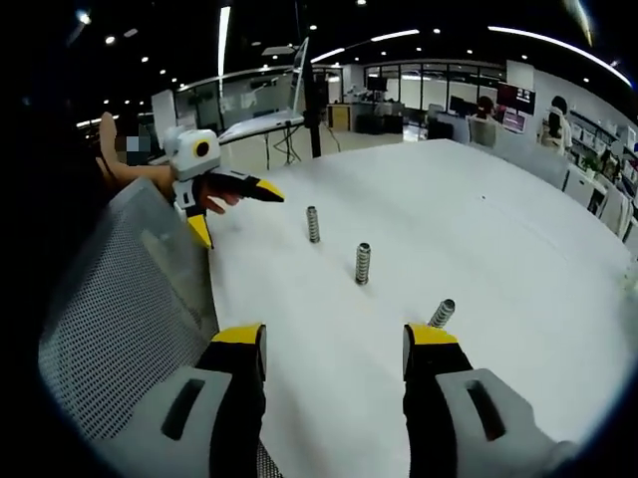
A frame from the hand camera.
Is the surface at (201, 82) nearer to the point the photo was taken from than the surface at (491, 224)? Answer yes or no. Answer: No
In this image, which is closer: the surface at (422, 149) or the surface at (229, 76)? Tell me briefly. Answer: The surface at (422, 149), it seems.
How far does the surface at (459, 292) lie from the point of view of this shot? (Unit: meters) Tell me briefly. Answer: 0.23 meters, roughly.
